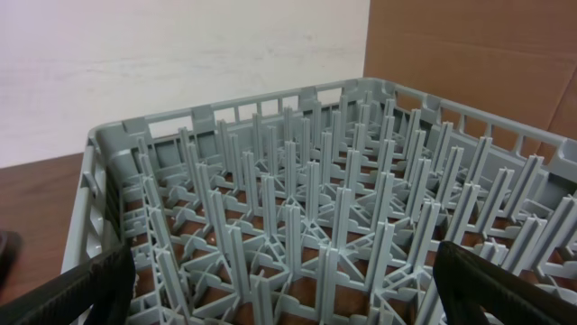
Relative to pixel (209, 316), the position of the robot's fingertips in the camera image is higher.
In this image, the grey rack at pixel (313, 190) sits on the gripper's right.
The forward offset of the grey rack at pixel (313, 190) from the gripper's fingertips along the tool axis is 210 millimeters.
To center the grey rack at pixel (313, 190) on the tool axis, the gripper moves 29 millimeters right and 93 millimeters down.
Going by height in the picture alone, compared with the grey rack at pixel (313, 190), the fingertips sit lower.
